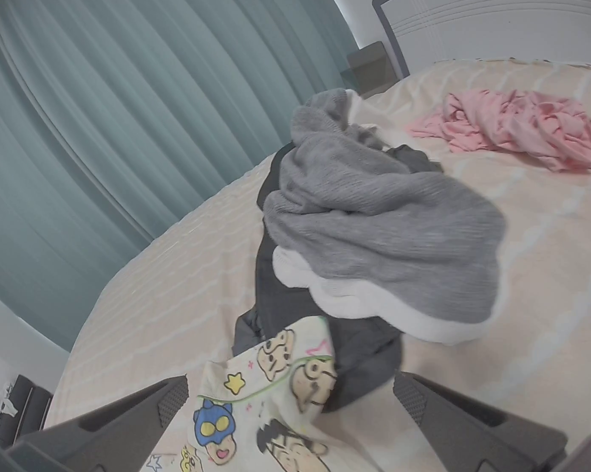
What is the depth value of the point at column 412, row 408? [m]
0.065m

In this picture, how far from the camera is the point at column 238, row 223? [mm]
523mm

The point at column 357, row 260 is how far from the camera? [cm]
17.2cm

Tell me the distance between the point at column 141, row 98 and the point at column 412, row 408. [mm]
1429mm

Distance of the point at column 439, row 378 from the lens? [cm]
11.9cm

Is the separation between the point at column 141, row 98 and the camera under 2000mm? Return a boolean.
True

